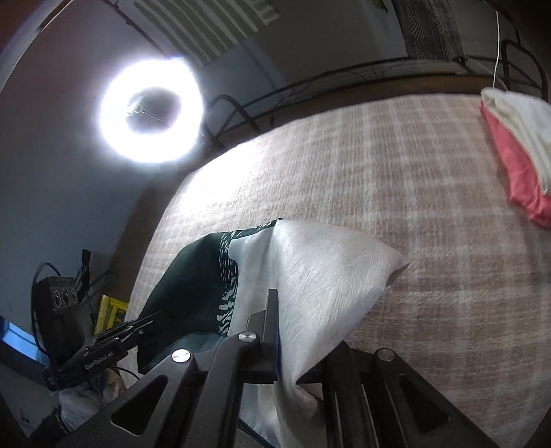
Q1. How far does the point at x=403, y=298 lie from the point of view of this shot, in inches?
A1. 6.1 in from the camera.

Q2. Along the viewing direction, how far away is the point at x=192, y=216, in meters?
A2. About 0.405 m from the camera.

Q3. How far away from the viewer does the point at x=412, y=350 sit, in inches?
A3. I'd estimate 5.1 in.

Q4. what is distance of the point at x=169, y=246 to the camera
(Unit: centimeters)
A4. Depth: 42.0 cm.

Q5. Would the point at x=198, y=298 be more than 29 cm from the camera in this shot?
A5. nope

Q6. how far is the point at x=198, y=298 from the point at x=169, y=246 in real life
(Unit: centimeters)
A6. Around 28.2 cm.

